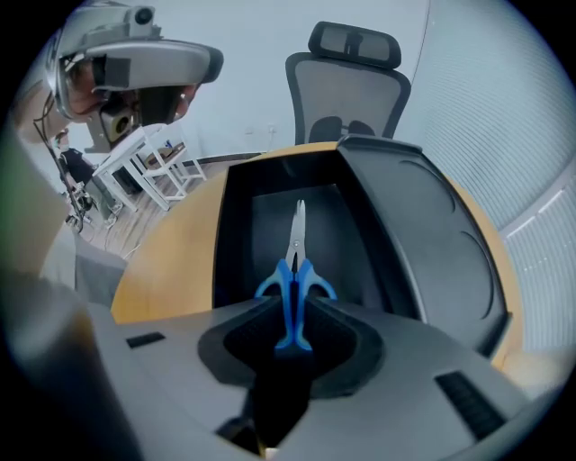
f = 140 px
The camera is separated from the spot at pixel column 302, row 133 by 48.3 centimetres.
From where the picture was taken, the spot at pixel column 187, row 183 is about 112.4 centimetres away.
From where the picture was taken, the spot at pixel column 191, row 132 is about 105.6 centimetres away.
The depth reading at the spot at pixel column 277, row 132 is 110.3 centimetres.
